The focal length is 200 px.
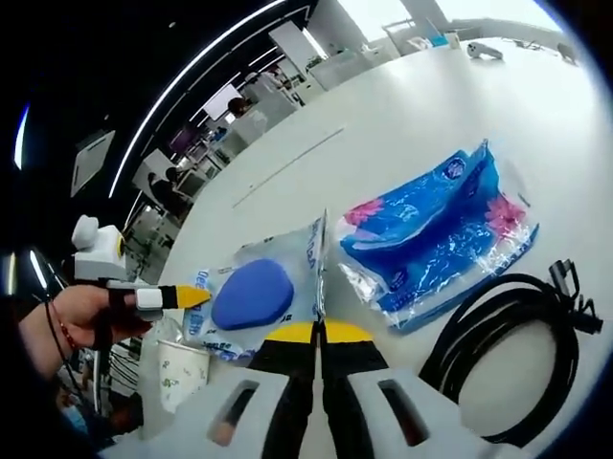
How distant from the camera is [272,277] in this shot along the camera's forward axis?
0.615 feet

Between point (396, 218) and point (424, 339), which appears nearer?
point (424, 339)

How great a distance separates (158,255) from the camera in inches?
147.34

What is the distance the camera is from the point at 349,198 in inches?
8.37

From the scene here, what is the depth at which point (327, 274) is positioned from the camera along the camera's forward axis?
0.167 meters

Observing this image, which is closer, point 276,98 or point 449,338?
point 449,338

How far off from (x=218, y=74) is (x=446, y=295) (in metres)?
5.901

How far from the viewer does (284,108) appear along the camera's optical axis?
4.283 ft

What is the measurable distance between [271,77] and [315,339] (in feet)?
9.365

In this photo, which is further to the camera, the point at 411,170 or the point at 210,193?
the point at 210,193

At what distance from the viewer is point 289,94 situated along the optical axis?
2353mm

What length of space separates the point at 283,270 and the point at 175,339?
250 millimetres

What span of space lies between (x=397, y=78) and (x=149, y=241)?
17.422 feet

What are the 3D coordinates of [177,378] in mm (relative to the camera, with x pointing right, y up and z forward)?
(-136, -143, 124)

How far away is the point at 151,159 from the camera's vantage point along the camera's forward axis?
3.916m

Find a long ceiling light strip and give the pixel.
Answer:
(178, 77)

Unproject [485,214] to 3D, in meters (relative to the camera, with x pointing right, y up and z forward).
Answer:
(0.117, 0.013, 0.103)

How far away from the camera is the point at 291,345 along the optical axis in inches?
3.37
